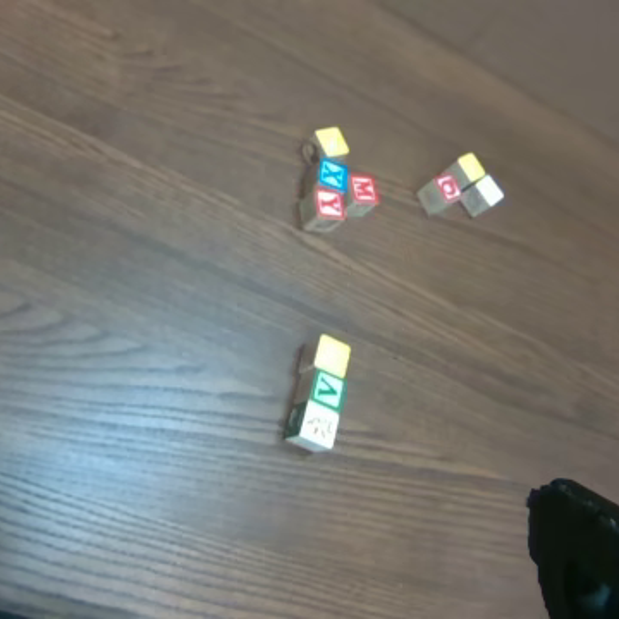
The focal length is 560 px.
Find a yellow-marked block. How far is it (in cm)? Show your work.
Location: (327, 355)
Edges: (302, 352), (348, 358)
Size in the image = √((348 − 302)² + (358 − 352)²) = 46 px
Real size ≈ 4.0 cm
Distance = focal length × real size ÷ size in the image = 560 × 4.0 ÷ 46 = 48.7 cm
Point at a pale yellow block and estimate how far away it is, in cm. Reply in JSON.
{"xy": [330, 138], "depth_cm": 54.6}
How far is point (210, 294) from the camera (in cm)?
47.9
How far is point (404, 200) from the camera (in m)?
0.605
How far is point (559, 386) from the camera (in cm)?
61.0
